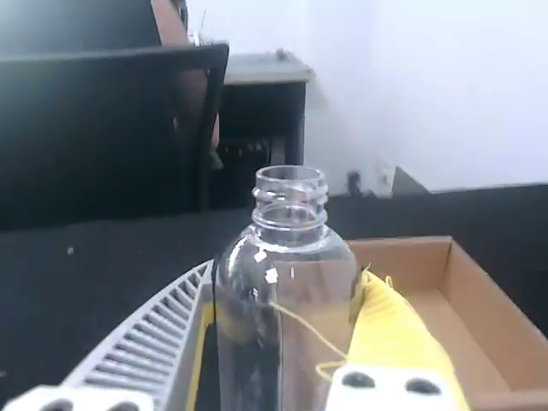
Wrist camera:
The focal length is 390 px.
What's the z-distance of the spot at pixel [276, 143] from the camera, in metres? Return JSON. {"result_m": 1.669}
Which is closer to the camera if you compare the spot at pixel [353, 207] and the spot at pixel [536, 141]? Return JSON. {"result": "spot at pixel [353, 207]"}
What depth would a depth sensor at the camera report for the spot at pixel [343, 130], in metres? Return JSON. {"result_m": 1.577}
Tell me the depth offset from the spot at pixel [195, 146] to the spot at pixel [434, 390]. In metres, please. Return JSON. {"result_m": -0.673}
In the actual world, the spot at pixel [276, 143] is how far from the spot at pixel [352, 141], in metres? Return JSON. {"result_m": 0.321}
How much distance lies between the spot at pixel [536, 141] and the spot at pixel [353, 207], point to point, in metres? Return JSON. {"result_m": 0.500}
